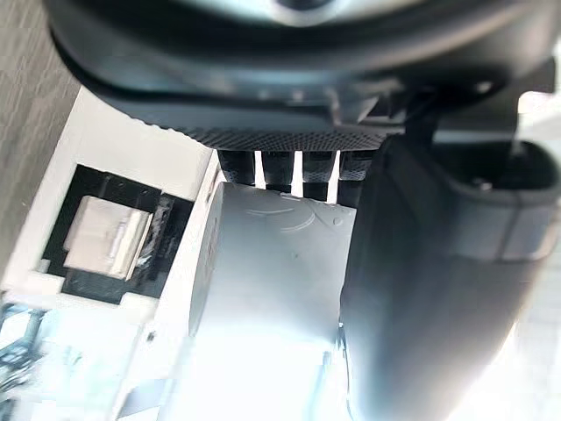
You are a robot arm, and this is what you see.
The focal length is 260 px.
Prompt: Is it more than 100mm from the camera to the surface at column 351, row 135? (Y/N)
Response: N

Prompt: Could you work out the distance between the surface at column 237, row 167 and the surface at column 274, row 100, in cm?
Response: 7.1cm

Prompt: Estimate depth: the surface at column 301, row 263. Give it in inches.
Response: 3.6in

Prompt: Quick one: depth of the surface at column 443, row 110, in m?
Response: 0.047m

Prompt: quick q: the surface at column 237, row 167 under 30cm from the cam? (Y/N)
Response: Y

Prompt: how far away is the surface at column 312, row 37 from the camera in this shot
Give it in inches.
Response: 1.6in

